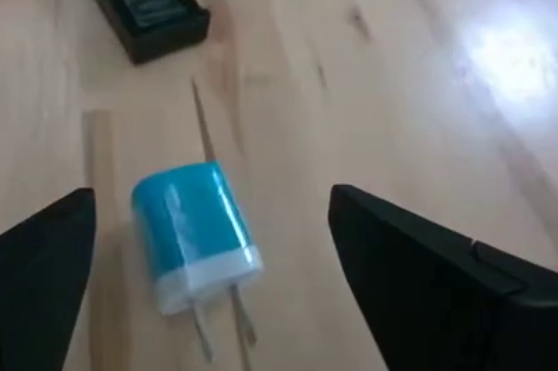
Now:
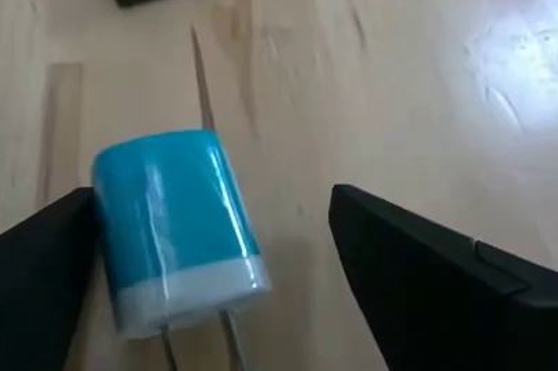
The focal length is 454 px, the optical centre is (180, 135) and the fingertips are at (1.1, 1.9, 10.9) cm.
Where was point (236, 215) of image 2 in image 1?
[236, 219]
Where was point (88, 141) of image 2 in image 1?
[119, 170]
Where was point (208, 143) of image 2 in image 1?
[213, 172]
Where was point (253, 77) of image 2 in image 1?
[242, 115]
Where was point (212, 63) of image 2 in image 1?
[209, 105]
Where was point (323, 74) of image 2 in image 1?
[295, 111]
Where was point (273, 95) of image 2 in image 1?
[257, 129]
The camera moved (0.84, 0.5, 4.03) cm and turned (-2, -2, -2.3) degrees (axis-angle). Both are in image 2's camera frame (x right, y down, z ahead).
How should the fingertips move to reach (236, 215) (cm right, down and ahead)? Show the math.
In image 1: (236, 219)
Lens distortion: small
With the camera's turn undone = (236, 219) rotated by (2, 2, 2.3) degrees = (249, 206)
Parallax in x = 249 - 236 = 13 px
Pixels from centre = 249 - 180 = 69 px
Depth = (focal length * move right - pixels from centre * move ahead) / parallax = (454 * 0.84 - 69 * 4.03) / 13 = (381.36 - 278.07) / 13 = 103.29 / 13 = 7.9 cm
Right of the camera = (x - centre x) * depth / focal length = (236 - 180) * 7.9 / 454 = 1.0 cm
Down from the camera = (y - centre y) * depth / focal length = (215 - 135) * 7.9 / 454 = 1.4 cm
From the fingertips = (right, down, depth) - fingertips = (1.0, 1.4, 7.9) - (1.1, 1.9, 10.9) = (-0.1, -0.5, -3.0) cm
Would closing now pinch that exact spot? maybe
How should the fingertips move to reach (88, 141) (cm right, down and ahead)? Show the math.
In image 1: (119, 170)
Lens distortion: small
With the camera's turn undone = (119, 170) rotated by (2, 2, 2.3) degrees = (134, 152)
Parallax in x = 134 - 88 = 46 px
Pixels from centre = 134 - 180 = -46 px
Depth = (focal length * move right - pixels from centre * move ahead) / parallax = (454 * 0.84 - (-46) * 4.03) / 46 = (381.36 - (-185.38)) / 46 = 566.74 / 46 = 12.3 cm
Right of the camera = (x - centre x) * depth / focal length = (88 - 180) * 12.3 / 454 = -2.5 cm
Down from the camera = (y - centre y) * depth / focal length = (141 - 135) * 12.3 / 454 = 0.2 cm
From the fingertips = (right, down, depth) - fingertips = (-2.5, 0.2, 12.3) - (1.1, 1.9, 10.9) = (-3.6, -1.7, 1.4) cm
Would closing now pinch that exact spot? no
